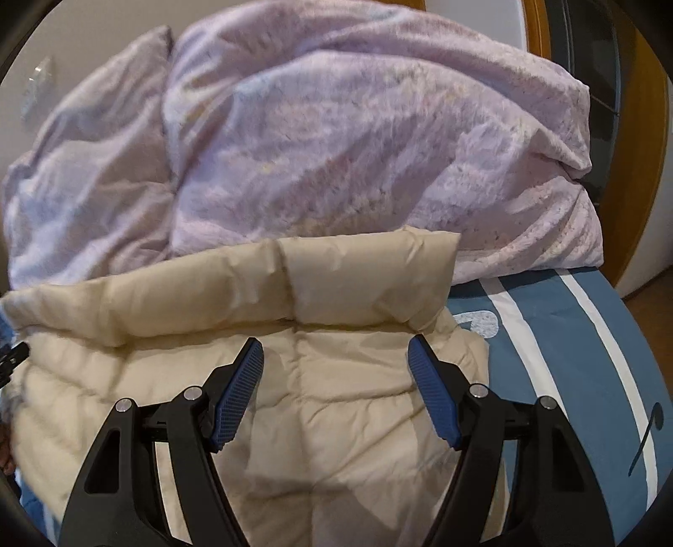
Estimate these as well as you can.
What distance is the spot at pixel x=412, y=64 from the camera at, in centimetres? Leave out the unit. 15.2
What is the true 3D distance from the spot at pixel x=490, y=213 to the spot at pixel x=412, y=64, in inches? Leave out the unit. 5.6
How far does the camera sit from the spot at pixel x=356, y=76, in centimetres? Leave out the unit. 15.7
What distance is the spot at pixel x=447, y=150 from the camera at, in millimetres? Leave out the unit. 176
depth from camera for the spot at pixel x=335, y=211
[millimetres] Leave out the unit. 215
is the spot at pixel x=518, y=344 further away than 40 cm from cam no
